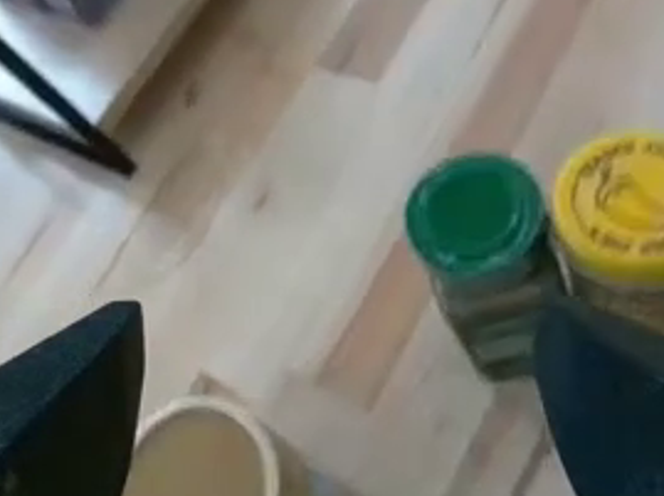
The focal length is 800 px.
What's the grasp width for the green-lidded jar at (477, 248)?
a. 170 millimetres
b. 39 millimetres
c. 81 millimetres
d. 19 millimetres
b
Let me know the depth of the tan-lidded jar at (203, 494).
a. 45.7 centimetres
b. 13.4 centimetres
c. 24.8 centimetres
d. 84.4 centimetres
c
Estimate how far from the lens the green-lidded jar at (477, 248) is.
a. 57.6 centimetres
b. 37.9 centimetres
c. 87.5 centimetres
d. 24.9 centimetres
d
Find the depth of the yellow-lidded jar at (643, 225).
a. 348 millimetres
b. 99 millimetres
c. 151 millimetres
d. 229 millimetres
d
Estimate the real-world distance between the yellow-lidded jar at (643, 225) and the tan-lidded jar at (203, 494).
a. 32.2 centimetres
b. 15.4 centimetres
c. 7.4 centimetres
b
